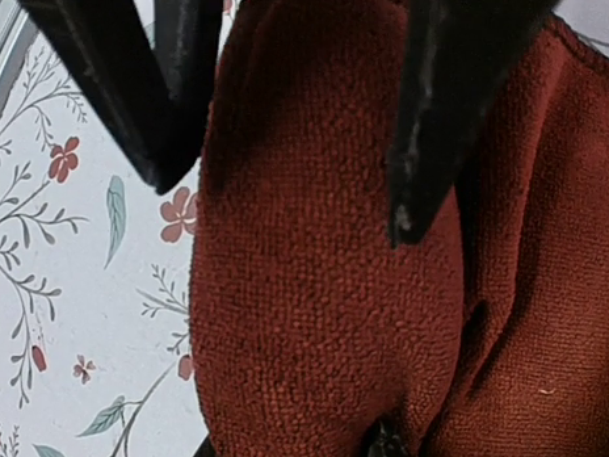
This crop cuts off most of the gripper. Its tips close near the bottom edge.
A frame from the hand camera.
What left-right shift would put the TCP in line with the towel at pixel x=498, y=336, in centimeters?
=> right: 4.6
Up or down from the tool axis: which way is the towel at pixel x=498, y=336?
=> up
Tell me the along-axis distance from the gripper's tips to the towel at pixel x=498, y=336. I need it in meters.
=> 0.010
